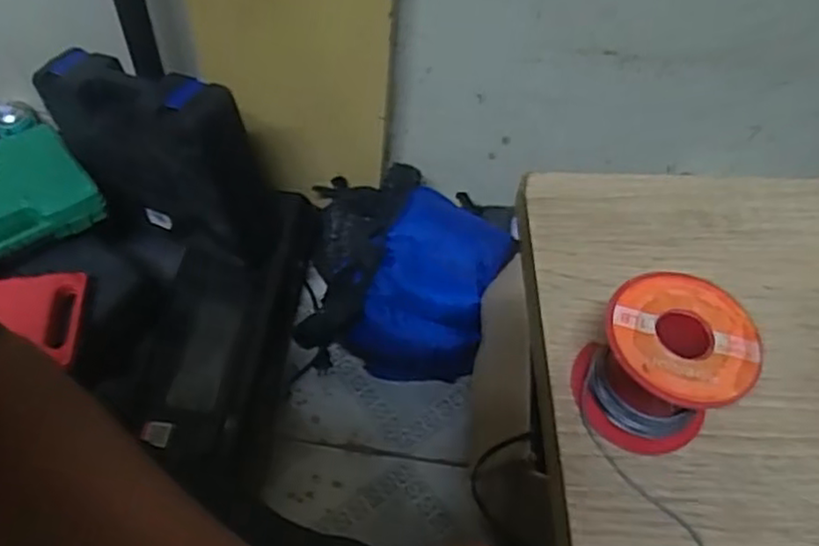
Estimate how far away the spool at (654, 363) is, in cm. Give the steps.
Opposite edges: (572, 365), (763, 365)
Physical size: about 7.5 cm
Size in pixels = 763 - 572 = 191 px
Focal length: about 690 px
Distance from the camera = focal length * physical size / size in pixels = 690 * 7.5 / 191 = 27.1 cm
